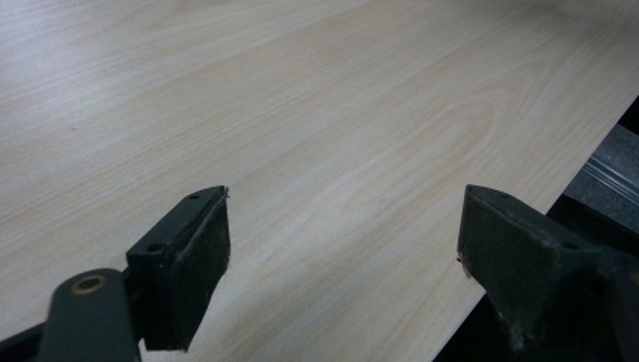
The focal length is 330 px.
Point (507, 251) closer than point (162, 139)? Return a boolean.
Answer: True
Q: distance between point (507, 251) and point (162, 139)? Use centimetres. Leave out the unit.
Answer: 15
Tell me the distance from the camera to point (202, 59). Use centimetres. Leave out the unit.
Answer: 20
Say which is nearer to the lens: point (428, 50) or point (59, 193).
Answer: point (59, 193)
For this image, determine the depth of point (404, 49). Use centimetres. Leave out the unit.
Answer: 23
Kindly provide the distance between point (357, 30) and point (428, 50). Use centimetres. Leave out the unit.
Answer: 5
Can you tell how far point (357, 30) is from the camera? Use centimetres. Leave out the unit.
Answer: 24
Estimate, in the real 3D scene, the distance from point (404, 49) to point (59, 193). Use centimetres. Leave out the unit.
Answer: 22
